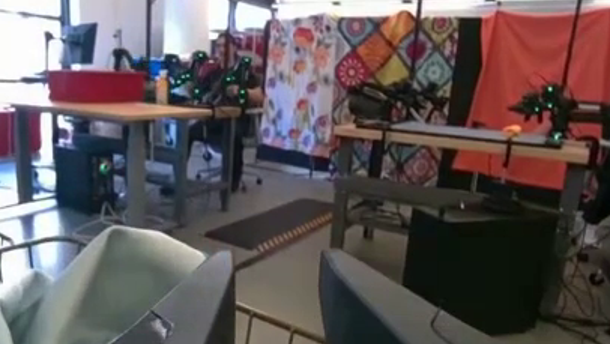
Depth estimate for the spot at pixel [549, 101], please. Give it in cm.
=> That's 275.3 cm.
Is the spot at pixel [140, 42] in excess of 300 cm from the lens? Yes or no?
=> yes
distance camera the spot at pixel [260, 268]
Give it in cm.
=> I'd say 284.6 cm.
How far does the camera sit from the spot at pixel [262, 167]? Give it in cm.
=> Looks like 556.3 cm.
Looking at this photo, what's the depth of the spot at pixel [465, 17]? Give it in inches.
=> Roughly 190.6 in.
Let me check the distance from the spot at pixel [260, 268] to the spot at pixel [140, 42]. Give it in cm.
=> Straight line: 320.7 cm.
